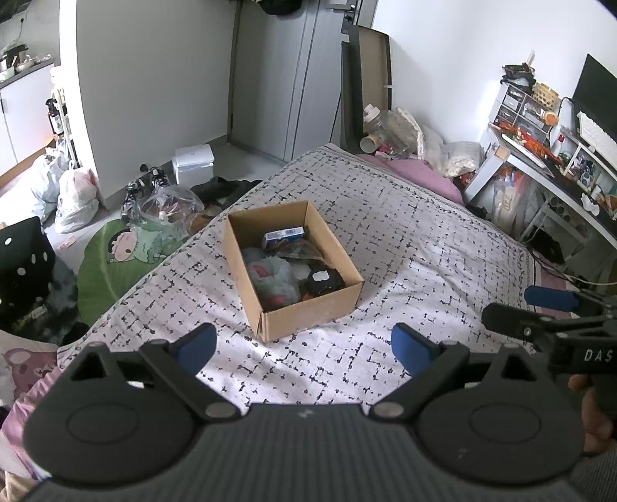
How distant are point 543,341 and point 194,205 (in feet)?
4.183

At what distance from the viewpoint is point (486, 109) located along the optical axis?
0.896m

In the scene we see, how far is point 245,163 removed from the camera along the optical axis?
1.615m

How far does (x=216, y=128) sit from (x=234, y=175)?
38.3cm

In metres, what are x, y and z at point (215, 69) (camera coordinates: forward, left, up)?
(1.307, 0.503, 1.060)

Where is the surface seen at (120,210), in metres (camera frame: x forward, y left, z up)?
(1.196, 0.915, 0.233)

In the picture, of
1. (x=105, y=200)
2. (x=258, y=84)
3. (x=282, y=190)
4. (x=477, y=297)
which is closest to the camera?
(x=477, y=297)

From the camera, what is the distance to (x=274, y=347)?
0.420 metres

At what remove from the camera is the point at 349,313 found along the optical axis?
481mm

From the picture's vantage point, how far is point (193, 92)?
128.5cm

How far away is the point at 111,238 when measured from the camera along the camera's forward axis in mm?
1066

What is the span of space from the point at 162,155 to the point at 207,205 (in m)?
0.442

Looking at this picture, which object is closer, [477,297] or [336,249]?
[336,249]

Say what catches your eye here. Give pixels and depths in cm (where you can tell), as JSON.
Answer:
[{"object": "patterned bedspread", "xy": [424, 270], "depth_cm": 55.7}, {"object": "white box", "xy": [193, 162], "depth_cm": 130.1}, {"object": "open cardboard box", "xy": [309, 320], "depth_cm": 41.6}, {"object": "cluttered desk", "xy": [559, 162]}, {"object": "pink pillow", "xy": [420, 173], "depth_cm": 84.2}, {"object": "white tag", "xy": [321, 275], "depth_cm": 45.9}]

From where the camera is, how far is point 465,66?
2.746ft

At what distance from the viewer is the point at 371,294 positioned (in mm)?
509

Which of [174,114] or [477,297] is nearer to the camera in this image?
[477,297]

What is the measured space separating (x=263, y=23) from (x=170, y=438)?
66.28 inches
